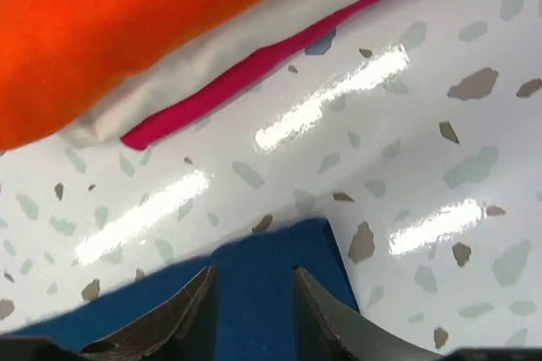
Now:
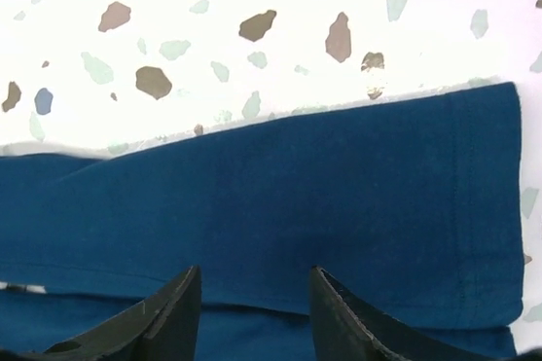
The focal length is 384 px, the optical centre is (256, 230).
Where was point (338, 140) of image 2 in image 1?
hidden
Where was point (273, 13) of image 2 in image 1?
[97, 281]
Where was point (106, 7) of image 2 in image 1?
out of view
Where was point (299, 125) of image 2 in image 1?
hidden
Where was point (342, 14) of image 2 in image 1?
[138, 270]
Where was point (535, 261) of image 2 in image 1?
out of view
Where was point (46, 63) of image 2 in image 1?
out of view
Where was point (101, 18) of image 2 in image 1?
out of view
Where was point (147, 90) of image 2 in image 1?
hidden
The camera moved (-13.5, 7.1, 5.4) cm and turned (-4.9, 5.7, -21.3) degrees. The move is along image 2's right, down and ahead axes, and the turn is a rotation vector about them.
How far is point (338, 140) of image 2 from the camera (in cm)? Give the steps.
In image 1: hidden, so can't triangulate
Depth ≈ 18.5 cm
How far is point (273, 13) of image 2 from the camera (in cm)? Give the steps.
In image 1: (97, 281)
Lens distortion: small
Corrected for the turn = (97, 281) rotated by (4.9, -5.7, 21.3) degrees = (49, 179)
Parallax in x = 49 - 273 = -224 px
Pixels from centre = 49 - 256 = -207 px
Depth = (focal length * move right - pixels from centre * move ahead) / parallax = (384 * (-13.5) - (-207) * 5.4) / (-224) = (-5184 - (-1117.8)) / (-224) = -4066.2 / (-224) = 18.2 cm
